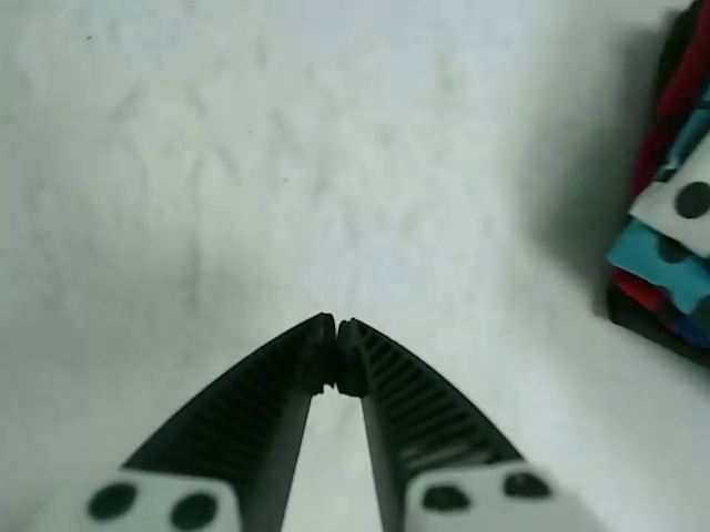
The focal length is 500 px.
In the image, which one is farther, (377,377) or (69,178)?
(69,178)

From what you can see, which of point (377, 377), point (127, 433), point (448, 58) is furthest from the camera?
point (448, 58)

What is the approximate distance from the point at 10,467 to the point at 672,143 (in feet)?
0.858

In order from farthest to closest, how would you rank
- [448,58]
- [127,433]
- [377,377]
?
[448,58], [127,433], [377,377]

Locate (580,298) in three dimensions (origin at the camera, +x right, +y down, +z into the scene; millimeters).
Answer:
(87, 13, 204)

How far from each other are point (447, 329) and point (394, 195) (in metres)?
0.058

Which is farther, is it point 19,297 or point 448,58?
point 448,58

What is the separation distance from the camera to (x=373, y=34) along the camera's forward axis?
21.7cm

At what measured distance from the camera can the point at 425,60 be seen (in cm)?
21.8

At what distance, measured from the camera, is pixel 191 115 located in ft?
0.655

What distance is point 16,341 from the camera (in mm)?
174

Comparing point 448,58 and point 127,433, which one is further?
point 448,58

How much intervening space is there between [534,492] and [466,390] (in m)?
0.118

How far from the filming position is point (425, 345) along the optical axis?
192 millimetres

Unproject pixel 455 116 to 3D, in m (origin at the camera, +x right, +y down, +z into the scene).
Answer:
(0.038, -0.064, 0.214)

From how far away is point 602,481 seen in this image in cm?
19.0

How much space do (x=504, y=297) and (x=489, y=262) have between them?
0.60 inches

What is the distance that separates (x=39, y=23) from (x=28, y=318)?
0.119 m

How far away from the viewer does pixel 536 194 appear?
21.1 centimetres

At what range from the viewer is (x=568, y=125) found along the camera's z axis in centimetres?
22.0

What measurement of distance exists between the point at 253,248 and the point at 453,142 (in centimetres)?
9.4

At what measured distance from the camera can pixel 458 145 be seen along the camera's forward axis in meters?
0.211

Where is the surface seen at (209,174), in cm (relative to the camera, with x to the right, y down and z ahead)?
(-6.1, -3.6, 19.6)
